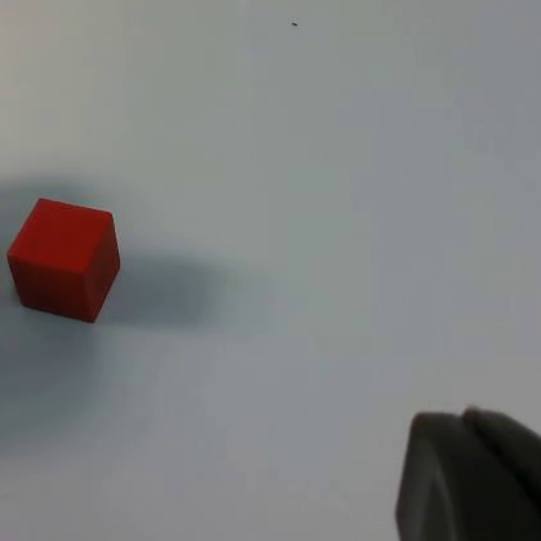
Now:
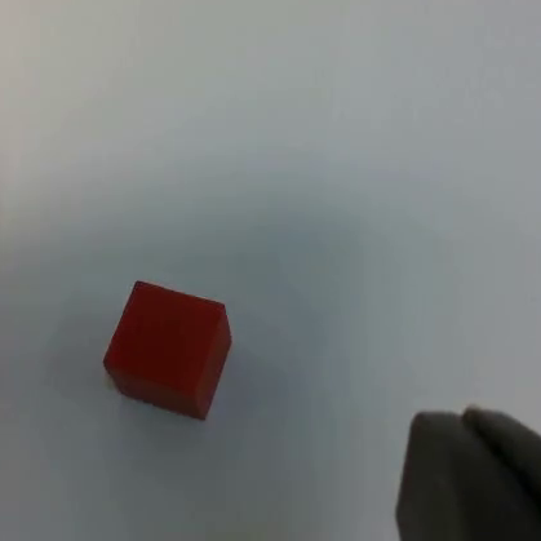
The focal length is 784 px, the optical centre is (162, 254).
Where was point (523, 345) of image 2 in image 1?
[357, 263]
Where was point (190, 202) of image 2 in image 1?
[91, 169]
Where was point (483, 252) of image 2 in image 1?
[328, 201]
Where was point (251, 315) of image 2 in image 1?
[138, 247]
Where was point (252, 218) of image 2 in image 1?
[143, 180]
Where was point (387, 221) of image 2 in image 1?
[253, 181]
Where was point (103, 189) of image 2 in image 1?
[17, 160]
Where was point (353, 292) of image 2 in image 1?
[223, 230]
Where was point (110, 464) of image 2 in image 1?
[7, 357]
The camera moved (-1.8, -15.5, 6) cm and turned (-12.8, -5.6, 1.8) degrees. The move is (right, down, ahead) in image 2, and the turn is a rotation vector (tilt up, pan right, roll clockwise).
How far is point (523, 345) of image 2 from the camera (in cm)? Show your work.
Match in image 1: (357, 263)
Lens distortion: small
Corrected for the turn = (357, 263) rotated by (12.8, 5.6, -1.8) degrees = (444, 75)
Disparity in y = 75 - 345 = -270 px
Pixels from centre = 75 - 254 = -179 px
Depth = (focal length × move down - pixels from centre × move ahead) / disparity = (784 × (-15.5) - (-179) × 6) / (-270) = (-12152 - (-1074)) / (-270) = -11078 / (-270) = 41.0 cm
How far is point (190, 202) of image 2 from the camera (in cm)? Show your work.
Match in image 1: (91, 169)
Lens distortion: small
Corrected for the turn = (91, 169) rotated by (12.8, 5.6, -1.8) degrees = (161, -14)
Disparity in y = -14 - 202 = -216 px
Pixels from centre = -14 - 254 = -268 px
Depth = (focal length × move down - pixels from centre × move ahead) / disparity = (784 × (-15.5) - (-268) × 6) / (-216) = (-12152 - (-1608)) / (-216) = -10544 / (-216) = 48.8 cm
